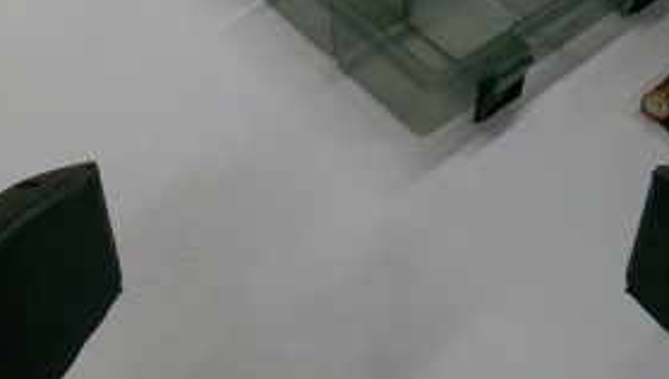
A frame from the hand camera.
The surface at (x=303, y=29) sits 270 millimeters from the camera.
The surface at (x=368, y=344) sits 182 millimeters from the camera.
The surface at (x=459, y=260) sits 201 millimeters from the camera.
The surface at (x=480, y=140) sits 234 millimeters from the camera.
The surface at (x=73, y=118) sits 243 millimeters from the camera.
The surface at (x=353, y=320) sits 187 millimeters from the camera.
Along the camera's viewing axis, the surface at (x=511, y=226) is 209 millimeters out.
